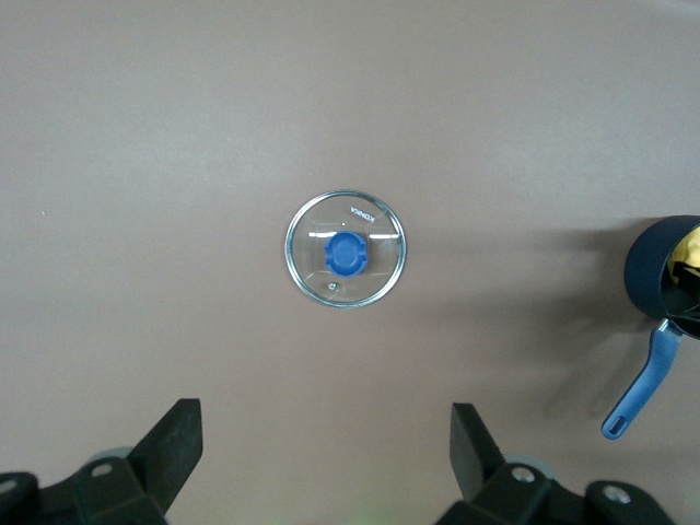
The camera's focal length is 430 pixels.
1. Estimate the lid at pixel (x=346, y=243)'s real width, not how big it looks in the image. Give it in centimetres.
The physical width of the lid at pixel (x=346, y=243) comes out to 17.4 cm.
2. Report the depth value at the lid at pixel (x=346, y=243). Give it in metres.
The lid at pixel (x=346, y=243) has a depth from the camera of 0.561 m.
